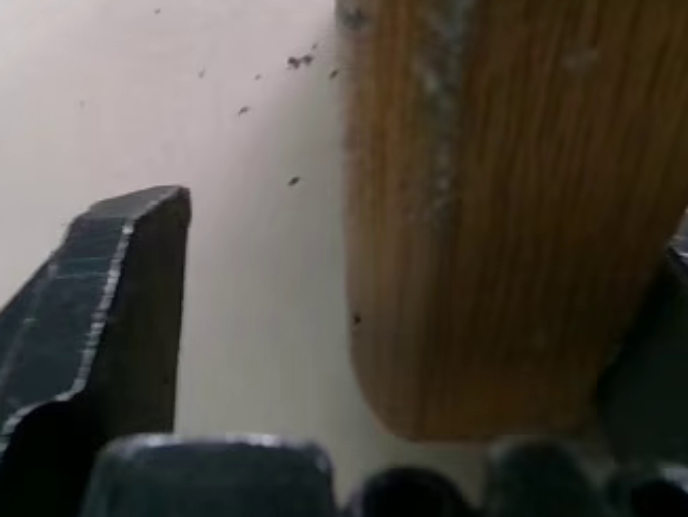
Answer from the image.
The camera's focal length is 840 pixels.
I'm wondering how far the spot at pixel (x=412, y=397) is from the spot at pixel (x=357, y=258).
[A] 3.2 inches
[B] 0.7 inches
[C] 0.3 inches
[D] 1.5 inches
[B] 0.7 inches
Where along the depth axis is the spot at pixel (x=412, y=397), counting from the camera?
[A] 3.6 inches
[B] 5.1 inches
[A] 3.6 inches
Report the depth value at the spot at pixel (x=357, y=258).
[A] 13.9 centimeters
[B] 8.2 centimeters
[B] 8.2 centimeters
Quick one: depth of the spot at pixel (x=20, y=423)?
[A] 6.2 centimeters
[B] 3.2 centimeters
[A] 6.2 centimeters
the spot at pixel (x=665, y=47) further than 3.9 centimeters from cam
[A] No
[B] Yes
[B] Yes
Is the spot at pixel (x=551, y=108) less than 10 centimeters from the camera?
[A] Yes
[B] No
[A] Yes
